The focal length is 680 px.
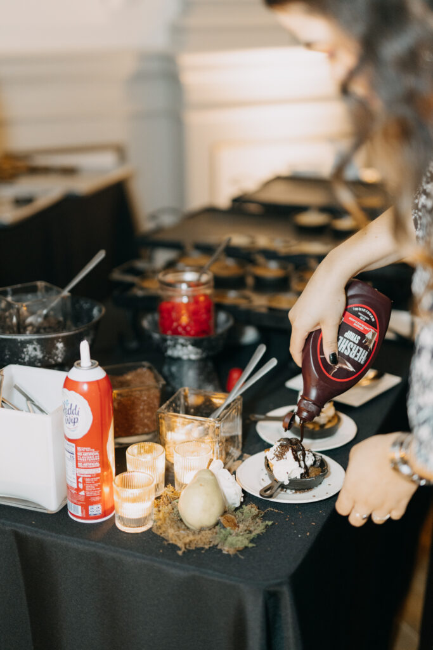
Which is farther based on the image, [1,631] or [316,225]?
[316,225]

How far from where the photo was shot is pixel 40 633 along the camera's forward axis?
3.66 ft

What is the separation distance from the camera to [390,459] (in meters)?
0.94

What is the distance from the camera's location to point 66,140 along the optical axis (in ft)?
12.5

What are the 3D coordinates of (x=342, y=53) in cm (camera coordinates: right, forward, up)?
(15, 81, 32)

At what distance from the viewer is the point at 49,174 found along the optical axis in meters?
3.47

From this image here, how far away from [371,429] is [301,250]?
1.10 m

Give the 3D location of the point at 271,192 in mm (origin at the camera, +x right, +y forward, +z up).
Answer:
(255, 3188, 622)

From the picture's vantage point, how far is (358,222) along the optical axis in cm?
86

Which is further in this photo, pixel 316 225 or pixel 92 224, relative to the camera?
pixel 92 224

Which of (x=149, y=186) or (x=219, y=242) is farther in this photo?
(x=149, y=186)

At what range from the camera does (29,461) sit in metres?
1.06

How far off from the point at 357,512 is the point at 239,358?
2.56 ft

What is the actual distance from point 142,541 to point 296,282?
1213 millimetres

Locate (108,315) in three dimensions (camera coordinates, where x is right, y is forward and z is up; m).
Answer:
(-0.34, 2.13, 0.03)

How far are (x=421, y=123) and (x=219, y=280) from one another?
1.39 m

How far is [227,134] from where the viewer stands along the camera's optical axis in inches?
160

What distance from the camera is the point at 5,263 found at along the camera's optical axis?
2.71m

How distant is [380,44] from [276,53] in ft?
11.1

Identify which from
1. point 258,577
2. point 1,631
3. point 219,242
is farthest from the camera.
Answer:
point 219,242

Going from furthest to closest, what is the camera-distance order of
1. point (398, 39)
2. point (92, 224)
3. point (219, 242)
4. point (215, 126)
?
point (215, 126)
point (92, 224)
point (219, 242)
point (398, 39)

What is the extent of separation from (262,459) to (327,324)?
274mm

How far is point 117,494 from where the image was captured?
3.40ft
